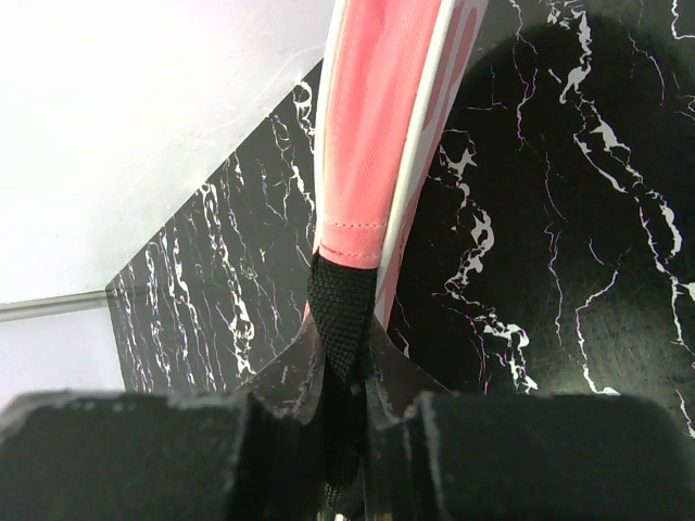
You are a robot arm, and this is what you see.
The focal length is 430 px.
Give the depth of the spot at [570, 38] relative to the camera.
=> 24.1 cm
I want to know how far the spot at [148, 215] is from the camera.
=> 60.9 cm
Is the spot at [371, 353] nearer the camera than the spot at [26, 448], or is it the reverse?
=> The spot at [26, 448]
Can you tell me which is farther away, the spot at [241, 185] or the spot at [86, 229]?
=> The spot at [86, 229]
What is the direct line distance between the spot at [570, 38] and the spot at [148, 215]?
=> 56.1 cm
